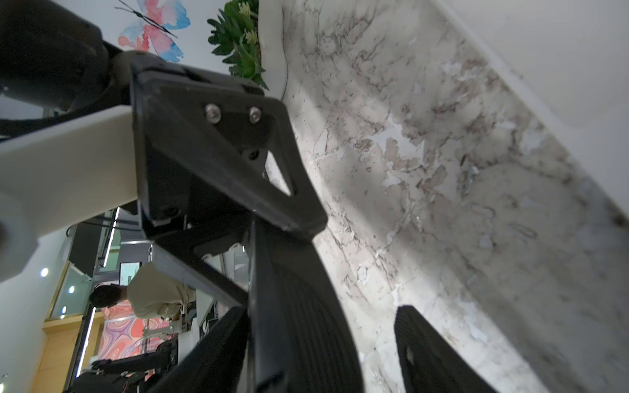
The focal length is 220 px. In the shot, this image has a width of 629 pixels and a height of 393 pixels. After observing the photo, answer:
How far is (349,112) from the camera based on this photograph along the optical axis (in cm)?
18.7

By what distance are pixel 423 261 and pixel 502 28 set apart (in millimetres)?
110

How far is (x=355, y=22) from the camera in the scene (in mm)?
185

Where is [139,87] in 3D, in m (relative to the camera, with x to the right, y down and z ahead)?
(-0.066, -0.037, 0.082)

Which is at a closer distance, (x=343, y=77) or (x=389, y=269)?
(x=389, y=269)

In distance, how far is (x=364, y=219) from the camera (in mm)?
168

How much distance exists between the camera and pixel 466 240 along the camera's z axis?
0.109 metres

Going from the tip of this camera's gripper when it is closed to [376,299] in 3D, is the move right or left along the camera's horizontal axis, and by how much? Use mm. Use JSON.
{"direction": "right", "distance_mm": 42}

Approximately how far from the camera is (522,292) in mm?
91

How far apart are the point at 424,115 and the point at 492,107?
3.4cm

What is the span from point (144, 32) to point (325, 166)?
0.532 m

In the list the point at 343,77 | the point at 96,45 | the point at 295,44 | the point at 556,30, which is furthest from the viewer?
the point at 295,44

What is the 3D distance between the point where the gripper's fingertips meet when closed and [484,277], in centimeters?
7.9

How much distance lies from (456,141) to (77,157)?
17.1cm

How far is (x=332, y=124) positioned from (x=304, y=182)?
0.128m

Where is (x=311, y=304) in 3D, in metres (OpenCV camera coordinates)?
(-0.001, 0.030, 0.064)

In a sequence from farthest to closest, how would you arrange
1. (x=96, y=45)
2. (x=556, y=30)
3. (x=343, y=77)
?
(x=343, y=77)
(x=96, y=45)
(x=556, y=30)

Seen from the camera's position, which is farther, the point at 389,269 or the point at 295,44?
the point at 295,44

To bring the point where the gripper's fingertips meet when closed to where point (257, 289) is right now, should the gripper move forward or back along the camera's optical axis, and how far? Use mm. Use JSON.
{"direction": "back", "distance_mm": 25}

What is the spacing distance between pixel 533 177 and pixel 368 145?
0.096m

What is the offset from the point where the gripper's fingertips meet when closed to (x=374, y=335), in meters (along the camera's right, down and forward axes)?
(0.041, 0.042, 0.061)

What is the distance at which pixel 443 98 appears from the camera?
121 mm

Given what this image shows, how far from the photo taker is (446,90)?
0.394 feet

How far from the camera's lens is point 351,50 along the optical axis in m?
0.188

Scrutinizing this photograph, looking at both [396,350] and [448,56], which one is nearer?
[448,56]

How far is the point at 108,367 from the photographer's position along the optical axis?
2.245 ft

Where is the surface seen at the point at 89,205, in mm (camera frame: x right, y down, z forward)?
(-101, 4, 98)
